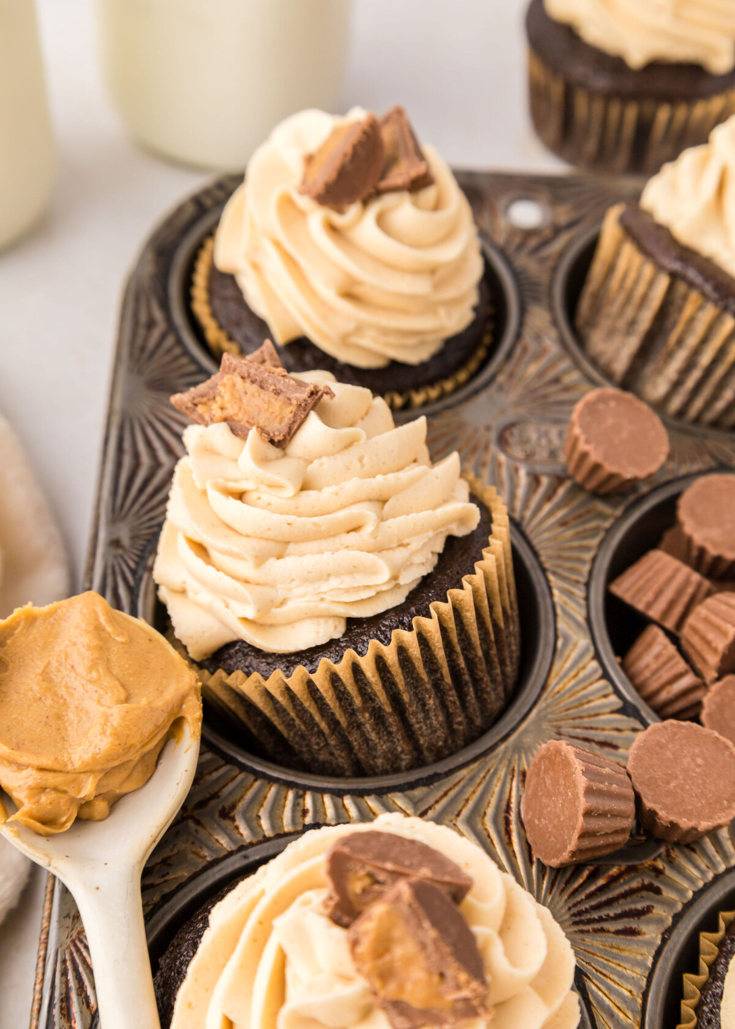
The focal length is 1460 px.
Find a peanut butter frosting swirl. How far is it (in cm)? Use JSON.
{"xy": [305, 526], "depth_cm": 22.8}
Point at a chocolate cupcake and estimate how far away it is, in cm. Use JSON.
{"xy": [335, 576], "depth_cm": 22.8}
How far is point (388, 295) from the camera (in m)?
0.274
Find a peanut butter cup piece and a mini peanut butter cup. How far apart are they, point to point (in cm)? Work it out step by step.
Peanut butter cup piece: at (251, 397), depth ≈ 23.1 cm
Mini peanut butter cup: at (576, 805), depth ≈ 22.4 cm
Offset across the image ≈ 8.1 cm
Depth offset = 23.1 − 22.4 = 0.7 cm
Straight-line distance = √(offset across the image² + depth offset²) = √(8.1² + 0.7²) = 8.1 cm
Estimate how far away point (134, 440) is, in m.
0.281
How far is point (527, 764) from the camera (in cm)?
24.3
